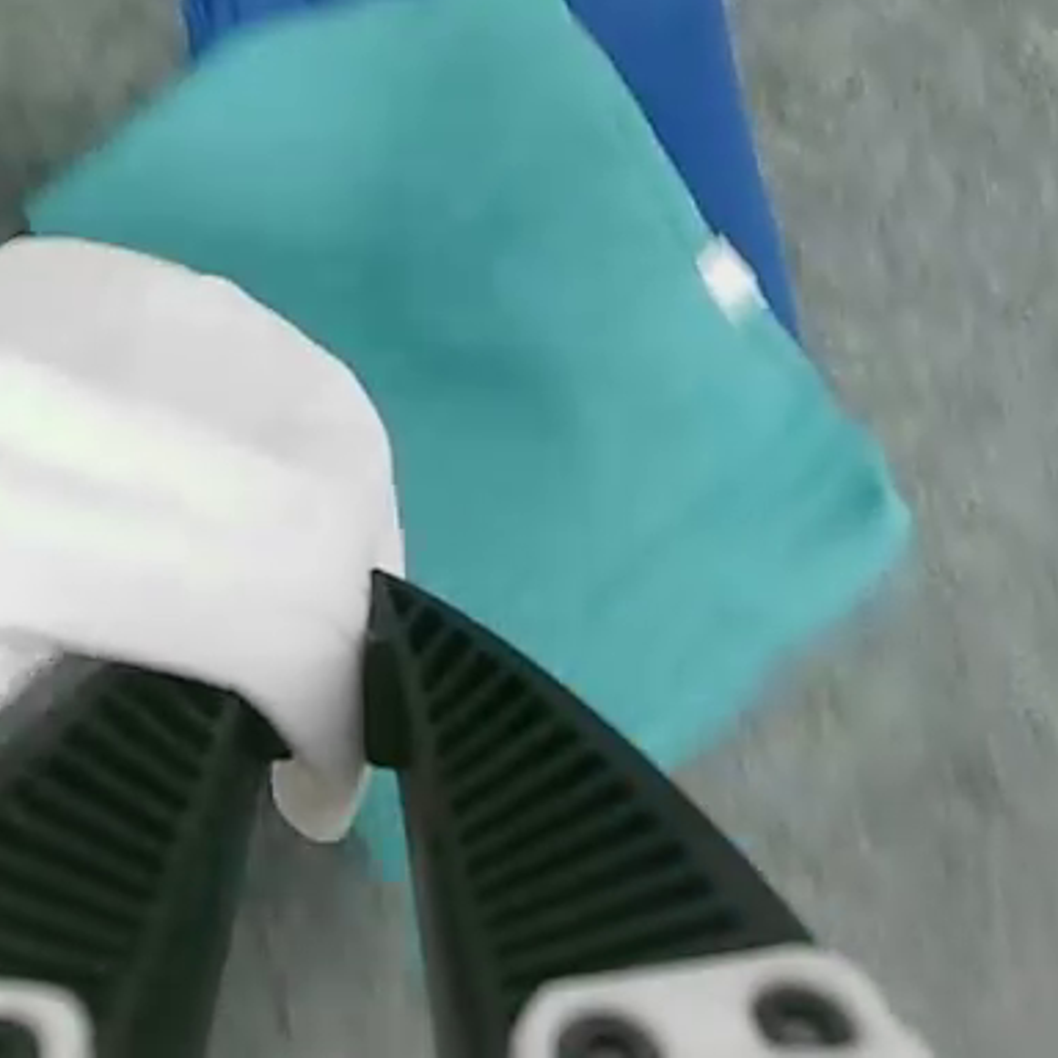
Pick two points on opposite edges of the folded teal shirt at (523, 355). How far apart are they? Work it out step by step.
True span ≈ 17.5 cm
Edges: (236, 43), (792, 647)
Span in pixels = √((792 - 236)² + (647 - 43)²) = 821 px
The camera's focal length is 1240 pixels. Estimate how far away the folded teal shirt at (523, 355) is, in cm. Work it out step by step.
Distance = focal length × true span / span in pixels = 1240 × 17.5 / 821 = 26.4 cm
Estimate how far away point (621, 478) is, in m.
0.27
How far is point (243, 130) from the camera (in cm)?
25.7
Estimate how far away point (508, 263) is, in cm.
26.9
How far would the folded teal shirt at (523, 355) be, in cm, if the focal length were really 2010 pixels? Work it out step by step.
Distance = focal length × true span / span in pixels = 2010 × 17.5 / 821 = 42.8 cm
